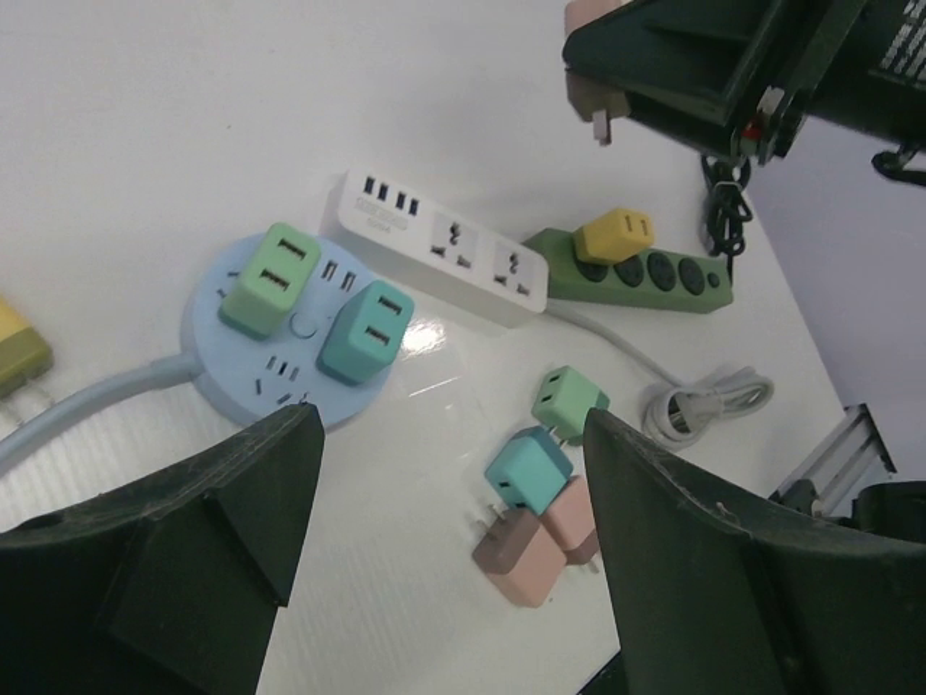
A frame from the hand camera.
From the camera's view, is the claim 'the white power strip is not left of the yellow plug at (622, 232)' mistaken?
yes
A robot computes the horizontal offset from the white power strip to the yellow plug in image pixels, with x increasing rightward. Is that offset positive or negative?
positive
